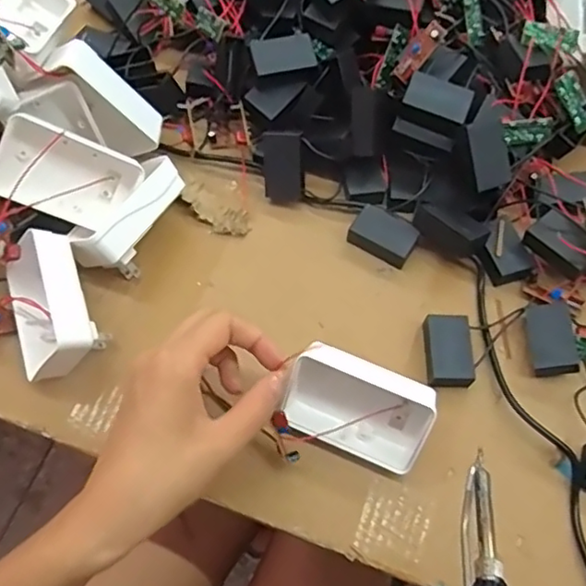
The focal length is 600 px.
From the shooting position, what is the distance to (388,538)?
36.8 cm

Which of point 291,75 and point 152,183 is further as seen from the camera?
point 291,75

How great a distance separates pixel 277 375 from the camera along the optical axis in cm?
35.2

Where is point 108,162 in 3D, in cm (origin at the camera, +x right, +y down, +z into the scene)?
(-13.0, -9.2, 43.1)

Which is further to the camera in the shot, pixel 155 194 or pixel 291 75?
pixel 291 75

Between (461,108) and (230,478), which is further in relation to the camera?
(461,108)

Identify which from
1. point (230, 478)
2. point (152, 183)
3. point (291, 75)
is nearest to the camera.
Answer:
point (230, 478)

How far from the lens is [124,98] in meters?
0.437

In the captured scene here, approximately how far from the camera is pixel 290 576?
498 mm

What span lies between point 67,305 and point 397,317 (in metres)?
0.226

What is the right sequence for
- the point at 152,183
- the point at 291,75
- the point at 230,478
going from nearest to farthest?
1. the point at 230,478
2. the point at 152,183
3. the point at 291,75

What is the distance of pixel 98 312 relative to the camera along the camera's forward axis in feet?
1.434

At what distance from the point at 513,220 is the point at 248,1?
10.70 inches

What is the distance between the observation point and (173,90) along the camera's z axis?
486 mm

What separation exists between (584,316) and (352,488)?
20.9 cm

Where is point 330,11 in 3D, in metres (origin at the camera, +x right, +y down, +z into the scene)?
(0.028, -0.211, 0.464)

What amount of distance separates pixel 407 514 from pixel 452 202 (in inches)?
9.07

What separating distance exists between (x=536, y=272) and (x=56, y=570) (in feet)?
1.194

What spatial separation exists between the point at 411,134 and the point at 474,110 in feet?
0.157

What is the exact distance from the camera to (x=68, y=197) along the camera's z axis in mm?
428

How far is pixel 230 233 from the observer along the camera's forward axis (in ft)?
1.527

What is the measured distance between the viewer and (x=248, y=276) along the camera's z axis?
0.449m

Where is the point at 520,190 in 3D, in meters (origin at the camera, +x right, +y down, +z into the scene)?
(0.174, -0.078, 0.466)
